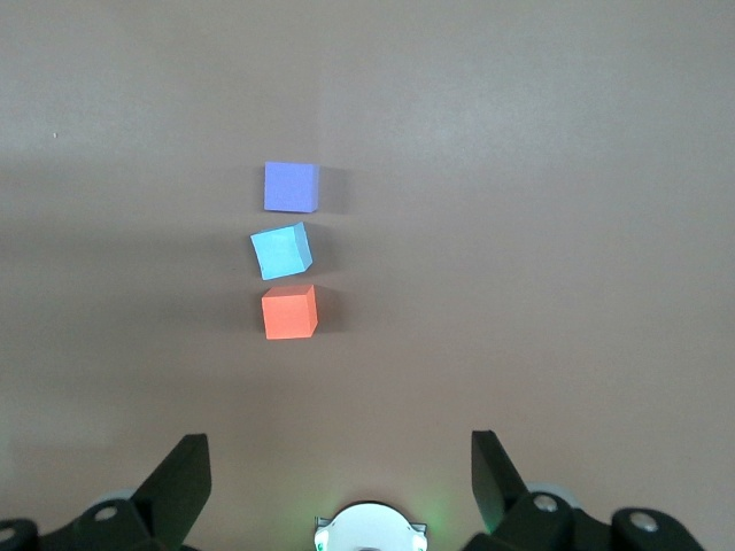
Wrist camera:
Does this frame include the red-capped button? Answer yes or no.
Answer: No
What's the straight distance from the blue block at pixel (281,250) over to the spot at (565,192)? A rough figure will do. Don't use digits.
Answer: Three hundred eighty-nine millimetres
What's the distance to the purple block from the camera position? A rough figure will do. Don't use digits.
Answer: Five hundred fifty-four millimetres
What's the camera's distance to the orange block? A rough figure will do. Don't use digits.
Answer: Five hundred ninety-nine millimetres
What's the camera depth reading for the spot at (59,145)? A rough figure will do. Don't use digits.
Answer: Six hundred eighteen millimetres
